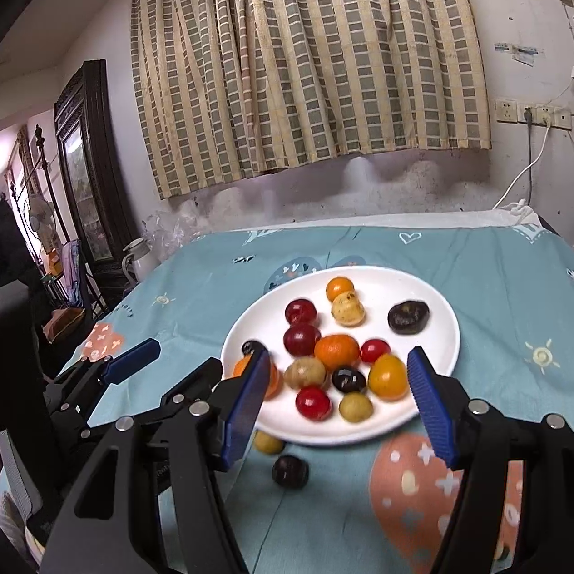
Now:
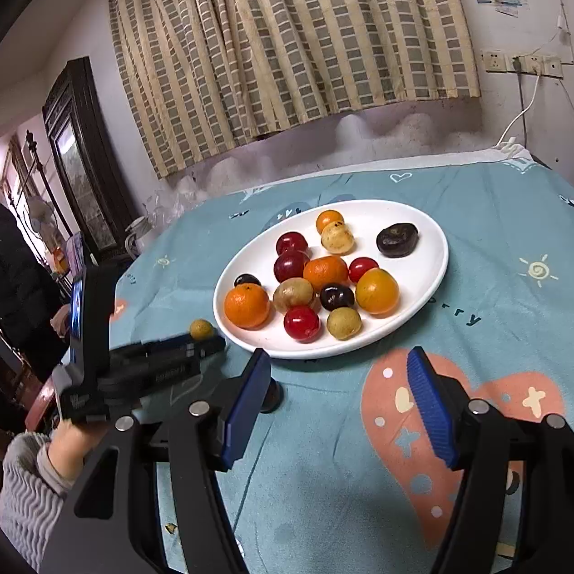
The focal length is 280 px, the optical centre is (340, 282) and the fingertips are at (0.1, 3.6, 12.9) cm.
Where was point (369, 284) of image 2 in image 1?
[382, 372]
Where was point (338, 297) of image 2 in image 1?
[351, 381]
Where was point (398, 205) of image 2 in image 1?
[410, 278]
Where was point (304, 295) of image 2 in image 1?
[316, 377]
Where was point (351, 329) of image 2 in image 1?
[363, 416]
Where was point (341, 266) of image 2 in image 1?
[354, 347]
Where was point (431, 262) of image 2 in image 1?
[443, 347]
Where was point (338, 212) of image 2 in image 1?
[348, 279]
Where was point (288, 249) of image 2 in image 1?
[298, 318]
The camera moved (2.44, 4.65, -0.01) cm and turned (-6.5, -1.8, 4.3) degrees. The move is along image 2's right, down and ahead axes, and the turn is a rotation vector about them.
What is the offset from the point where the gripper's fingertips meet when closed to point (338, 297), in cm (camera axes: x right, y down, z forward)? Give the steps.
In image 1: (351, 381)
Lens distortion: too large to triangulate
Depth by eye ≈ 24.1 cm
Right of the camera = (x − centre x) × depth / focal length = (338 − 340) × 24.1 / 280 = -0.2 cm
Down from the camera = (y − centre y) × depth / focal length = (297 − 282) × 24.1 / 280 = 1.3 cm
Offset = (right, down, depth) − fingertips = (-0.2, 1.3, 24.1) − (0.1, 3.6, 12.9) = (-0.3, -2.3, 11.2) cm
Between the fingers? no
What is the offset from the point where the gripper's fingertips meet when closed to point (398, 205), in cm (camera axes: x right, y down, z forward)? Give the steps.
In image 1: (410, 278)
Lens distortion: too large to triangulate
Depth by eye ≈ 34.1 cm
Right of the camera ≈ 7.3 cm
Down from the camera ≈ -9.7 cm
Offset = (right, down, depth) − fingertips = (7.3, -9.7, 34.1) − (0.1, 3.6, 12.9) = (7.2, -13.3, 21.2) cm
Between the fingers? no
